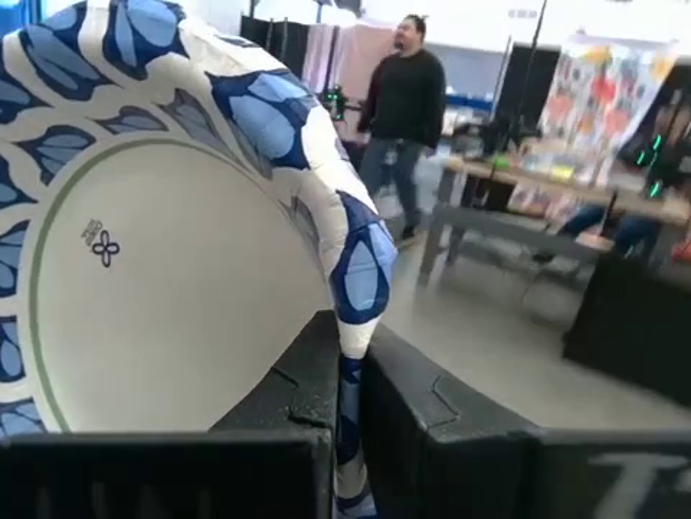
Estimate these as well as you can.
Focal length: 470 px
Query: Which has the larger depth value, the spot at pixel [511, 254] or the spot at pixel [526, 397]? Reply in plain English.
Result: Comparing the spot at pixel [526, 397] and the spot at pixel [511, 254], the more distant object is the spot at pixel [511, 254].
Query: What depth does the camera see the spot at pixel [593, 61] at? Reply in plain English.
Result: In camera coordinates, the spot at pixel [593, 61] has a depth of 347 cm.
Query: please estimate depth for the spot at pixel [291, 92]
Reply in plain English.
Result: From the viewpoint of this photo, the spot at pixel [291, 92] is 10 cm away.
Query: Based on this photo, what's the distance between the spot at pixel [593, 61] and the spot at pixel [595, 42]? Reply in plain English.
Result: A straight line from the spot at pixel [593, 61] to the spot at pixel [595, 42] would be 13 cm long.
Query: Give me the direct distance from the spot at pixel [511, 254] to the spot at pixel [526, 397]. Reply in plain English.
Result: The spot at pixel [526, 397] lies at a distance from the spot at pixel [511, 254] of about 134 cm.
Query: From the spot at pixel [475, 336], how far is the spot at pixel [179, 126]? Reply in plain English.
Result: The distance separating the spot at pixel [475, 336] and the spot at pixel [179, 126] is roughly 256 cm.
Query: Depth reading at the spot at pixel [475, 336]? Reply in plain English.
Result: The depth of the spot at pixel [475, 336] is 254 cm.
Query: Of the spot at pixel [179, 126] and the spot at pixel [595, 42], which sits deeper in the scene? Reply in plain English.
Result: As for the spot at pixel [179, 126] and the spot at pixel [595, 42], the farther away is the spot at pixel [595, 42].
